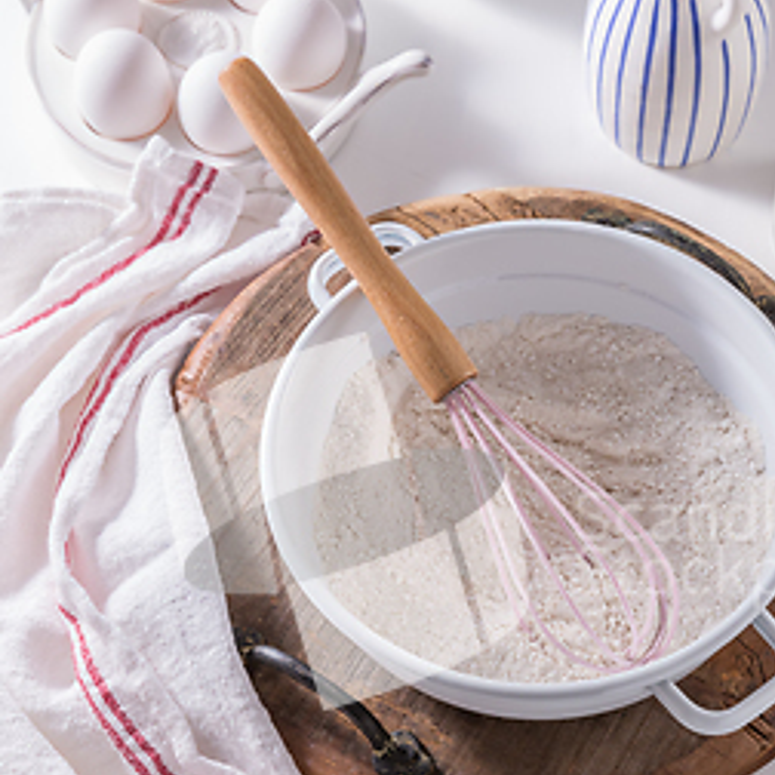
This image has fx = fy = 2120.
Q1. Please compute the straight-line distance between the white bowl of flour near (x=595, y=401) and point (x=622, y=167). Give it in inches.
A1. 6.9 inches

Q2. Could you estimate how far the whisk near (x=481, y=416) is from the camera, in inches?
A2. 34.1 inches

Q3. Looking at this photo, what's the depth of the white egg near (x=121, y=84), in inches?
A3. 39.3 inches

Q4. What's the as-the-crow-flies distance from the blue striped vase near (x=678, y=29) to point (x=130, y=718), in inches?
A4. 15.5 inches

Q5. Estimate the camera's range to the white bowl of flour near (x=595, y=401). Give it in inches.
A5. 36.5 inches

